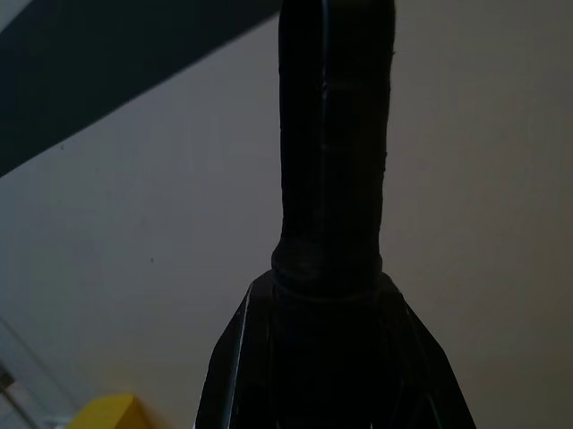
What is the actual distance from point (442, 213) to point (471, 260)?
76 millimetres

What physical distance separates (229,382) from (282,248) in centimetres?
2.5

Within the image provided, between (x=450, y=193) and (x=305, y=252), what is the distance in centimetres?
44.0

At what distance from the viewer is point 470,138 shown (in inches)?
16.66

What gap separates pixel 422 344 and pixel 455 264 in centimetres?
46.8

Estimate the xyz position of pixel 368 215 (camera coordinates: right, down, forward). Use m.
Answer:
(0.014, 0.001, 0.064)

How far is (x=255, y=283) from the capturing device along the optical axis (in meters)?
0.09

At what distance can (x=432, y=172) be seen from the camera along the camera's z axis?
1.490 ft

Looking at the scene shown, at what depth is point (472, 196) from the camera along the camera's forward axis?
0.45 metres

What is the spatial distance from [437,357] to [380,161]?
0.04 metres

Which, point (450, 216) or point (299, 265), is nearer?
point (299, 265)

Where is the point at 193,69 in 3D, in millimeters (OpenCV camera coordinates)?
(-129, -196, 509)

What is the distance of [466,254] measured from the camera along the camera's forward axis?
1.566 ft

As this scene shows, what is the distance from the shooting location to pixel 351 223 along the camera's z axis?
63 mm

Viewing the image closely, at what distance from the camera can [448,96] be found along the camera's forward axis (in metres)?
0.41

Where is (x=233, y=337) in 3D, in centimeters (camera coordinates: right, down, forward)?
(-1.0, 2.5, 7.1)

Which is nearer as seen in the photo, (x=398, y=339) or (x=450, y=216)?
(x=398, y=339)

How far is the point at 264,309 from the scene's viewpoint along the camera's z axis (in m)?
0.07

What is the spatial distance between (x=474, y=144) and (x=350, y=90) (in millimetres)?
422

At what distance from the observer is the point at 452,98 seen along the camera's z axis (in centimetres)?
41.3
